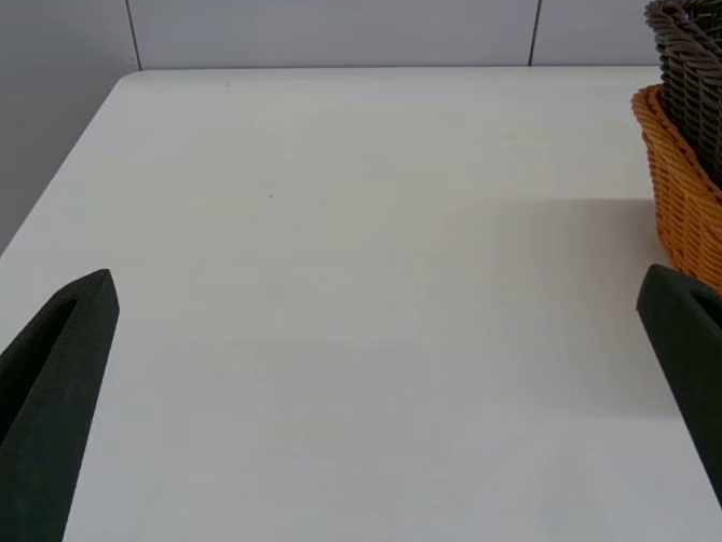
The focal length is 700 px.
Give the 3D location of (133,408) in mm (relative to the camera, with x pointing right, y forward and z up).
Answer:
(-121, 360, -73)

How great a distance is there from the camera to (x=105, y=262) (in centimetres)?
46.0

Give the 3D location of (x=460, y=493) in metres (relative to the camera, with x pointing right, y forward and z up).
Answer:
(0.046, 0.323, -0.105)

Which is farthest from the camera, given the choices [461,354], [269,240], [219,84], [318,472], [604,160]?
[219,84]

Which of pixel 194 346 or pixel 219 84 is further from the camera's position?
pixel 219 84

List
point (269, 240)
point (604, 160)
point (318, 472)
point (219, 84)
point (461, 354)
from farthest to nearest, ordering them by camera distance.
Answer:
point (219, 84) > point (604, 160) > point (269, 240) > point (461, 354) > point (318, 472)

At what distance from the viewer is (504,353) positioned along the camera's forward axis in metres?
0.399

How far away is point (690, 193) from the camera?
380mm

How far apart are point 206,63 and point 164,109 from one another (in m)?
0.097

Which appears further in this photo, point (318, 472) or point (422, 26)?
point (422, 26)

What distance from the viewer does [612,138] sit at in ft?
1.989

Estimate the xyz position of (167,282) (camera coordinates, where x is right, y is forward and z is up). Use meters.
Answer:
(-0.125, 0.444, -0.008)

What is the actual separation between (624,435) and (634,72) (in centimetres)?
48.2

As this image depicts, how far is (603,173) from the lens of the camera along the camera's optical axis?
1.847ft

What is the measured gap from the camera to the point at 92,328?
0.342 ft

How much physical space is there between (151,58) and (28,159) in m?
0.186

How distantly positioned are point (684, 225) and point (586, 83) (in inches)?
12.91

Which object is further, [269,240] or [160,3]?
[160,3]

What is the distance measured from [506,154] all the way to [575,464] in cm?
31.0

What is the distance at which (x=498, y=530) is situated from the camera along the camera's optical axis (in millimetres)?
308

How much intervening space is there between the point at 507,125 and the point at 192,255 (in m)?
0.309

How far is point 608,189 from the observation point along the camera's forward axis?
0.542m

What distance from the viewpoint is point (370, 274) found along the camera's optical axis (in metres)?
0.454
